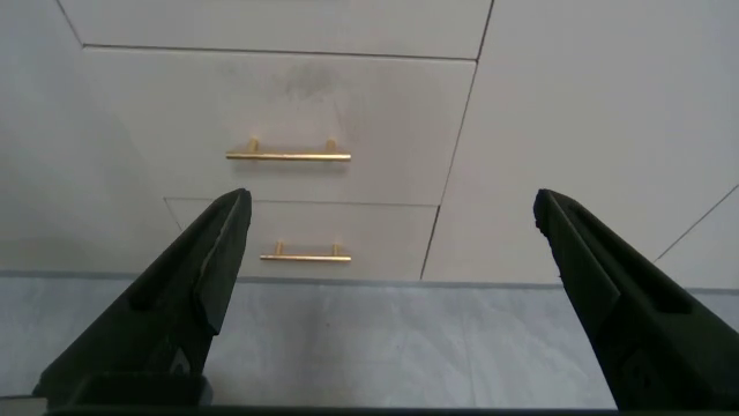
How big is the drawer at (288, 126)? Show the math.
True size ≈ 38.8 cm
Edge pixels: (123, 122), (457, 132)
Size in pixels = √((457 − 123)² + (132 − 122)²) = 334 px
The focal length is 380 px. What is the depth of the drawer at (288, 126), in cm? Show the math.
Depth = focal length × true size ÷ size in pixels = 380 × 38.8 ÷ 334 = 44.1 cm
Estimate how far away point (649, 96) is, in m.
0.414
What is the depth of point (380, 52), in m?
0.369
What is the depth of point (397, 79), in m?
0.390
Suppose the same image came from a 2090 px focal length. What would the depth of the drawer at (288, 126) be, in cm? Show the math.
Depth = focal length × true size ÷ size in pixels = 2090 × 38.8 ÷ 334 = 242.8 cm
